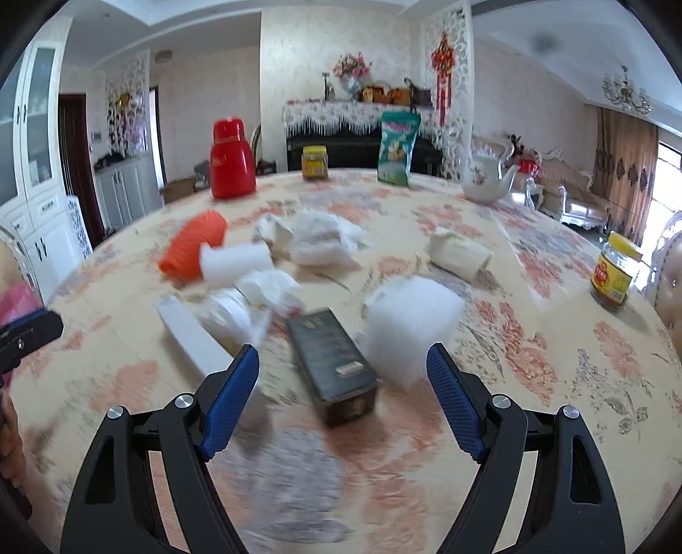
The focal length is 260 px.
<question>how far is it the surface at (337, 445) to the surface at (453, 123)
Answer in a sentence.</question>
<answer>It comes to 2.69 m.</answer>
<question>Work out how far the surface at (159, 110) is from the surface at (177, 449). Tell me briefly.</question>
<answer>Around 4.77 m.</answer>
<question>How much is the distance from the surface at (285, 138) to the surface at (264, 78)? Tell me briefly.</question>
<answer>~0.74 m</answer>
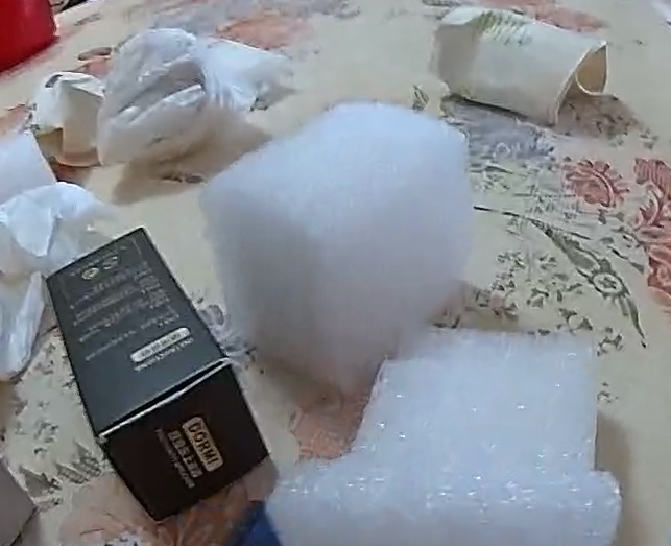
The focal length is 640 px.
<question>how far is it the surface at (79, 240) to the surface at (45, 386)
Answer in a sentence.</question>
<answer>It comes to 0.07 m.</answer>
<question>Work out how far the surface at (469, 524) is from the surface at (636, 145). Tell me briefly.</question>
<answer>Around 0.25 m.</answer>
<question>How much is the distance from the surface at (38, 475) to the surface at (68, 217)? Tell me briefly.</question>
<answer>~0.11 m</answer>
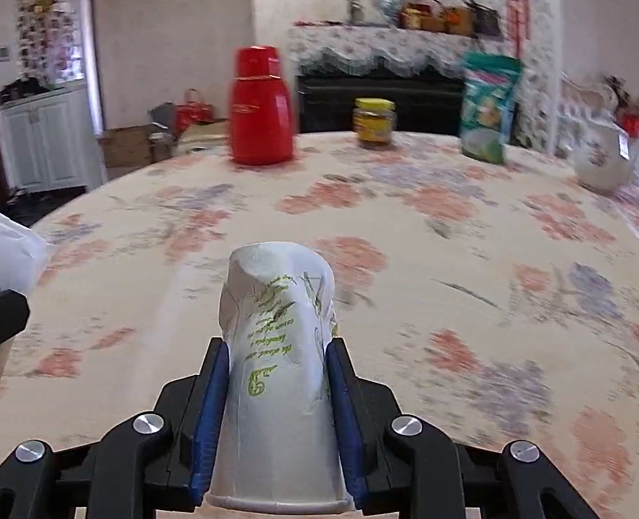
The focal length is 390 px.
<question>how far is it the surface at (326, 183) to the surface at (453, 233)
Answer in a sentence.</question>
<answer>It comes to 0.25 m.</answer>
<question>Work out how far the surface at (367, 424) is from the surface at (572, 248). Tell me briefly.</question>
<answer>Around 0.49 m.</answer>
<question>How much is the distance from the surface at (326, 345) to the surface at (577, 421)? Tell me briefly.</question>
<answer>~0.22 m</answer>
